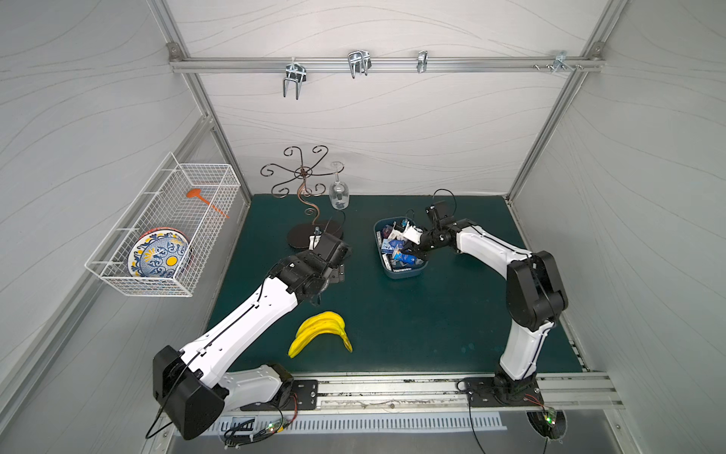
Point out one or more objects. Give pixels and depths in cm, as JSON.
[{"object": "copper glass rack stand", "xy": [305, 173], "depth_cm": 86.7}, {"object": "yellow banana bunch", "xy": [327, 322], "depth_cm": 82.2}]
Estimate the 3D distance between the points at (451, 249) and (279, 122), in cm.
74.1
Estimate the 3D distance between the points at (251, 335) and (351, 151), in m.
0.81
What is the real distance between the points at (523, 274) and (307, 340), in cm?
61.8
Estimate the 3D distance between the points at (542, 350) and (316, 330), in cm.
57.2
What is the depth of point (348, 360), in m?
0.82
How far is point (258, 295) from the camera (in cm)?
48.3
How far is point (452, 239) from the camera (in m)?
0.70
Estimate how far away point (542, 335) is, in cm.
55.5
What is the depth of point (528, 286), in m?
0.51
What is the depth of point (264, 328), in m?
0.47
